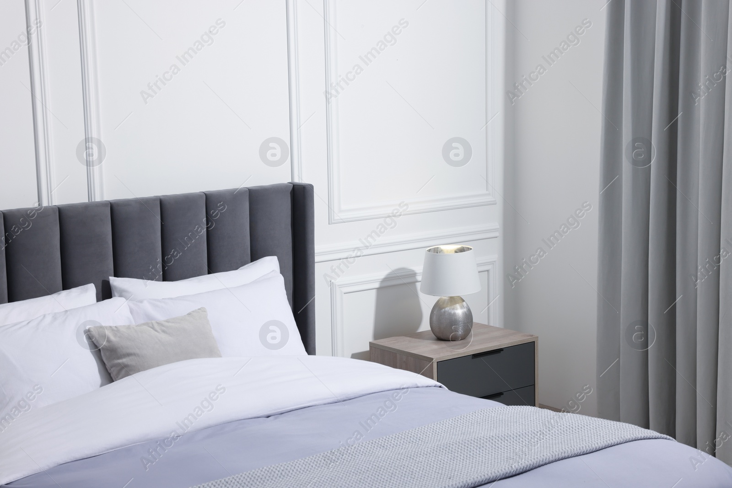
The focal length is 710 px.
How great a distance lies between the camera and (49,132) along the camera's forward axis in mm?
2631

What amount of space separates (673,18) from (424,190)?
138cm

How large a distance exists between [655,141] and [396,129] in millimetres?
1204

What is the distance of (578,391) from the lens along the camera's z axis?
12.4 ft

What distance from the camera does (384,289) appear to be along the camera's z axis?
141 inches

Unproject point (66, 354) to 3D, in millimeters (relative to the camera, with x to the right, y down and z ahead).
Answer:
(-934, 344, 2227)

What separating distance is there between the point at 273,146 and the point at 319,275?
0.64m

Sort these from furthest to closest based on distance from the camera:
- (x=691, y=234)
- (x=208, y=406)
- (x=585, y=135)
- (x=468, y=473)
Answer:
(x=585, y=135)
(x=691, y=234)
(x=208, y=406)
(x=468, y=473)

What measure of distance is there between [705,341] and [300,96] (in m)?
2.03

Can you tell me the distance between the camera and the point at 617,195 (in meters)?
3.36

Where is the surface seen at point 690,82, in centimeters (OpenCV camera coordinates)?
(136, -68, 300)

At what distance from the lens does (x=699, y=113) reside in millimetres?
2961

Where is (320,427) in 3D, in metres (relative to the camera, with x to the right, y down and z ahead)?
(-0.13, 0.52, 2.04)

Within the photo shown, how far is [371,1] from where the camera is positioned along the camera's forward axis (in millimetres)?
3416

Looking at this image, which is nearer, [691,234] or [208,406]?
[208,406]

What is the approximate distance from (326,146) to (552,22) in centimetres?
139

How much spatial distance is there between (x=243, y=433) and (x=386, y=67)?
2096mm

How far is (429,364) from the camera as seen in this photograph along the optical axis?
311cm

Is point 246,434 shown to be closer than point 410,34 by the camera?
Yes

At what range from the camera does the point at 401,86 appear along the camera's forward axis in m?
3.55

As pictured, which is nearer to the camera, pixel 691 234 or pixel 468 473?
pixel 468 473

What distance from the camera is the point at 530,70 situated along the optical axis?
12.6 feet

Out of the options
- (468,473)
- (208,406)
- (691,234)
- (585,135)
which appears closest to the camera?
(468,473)
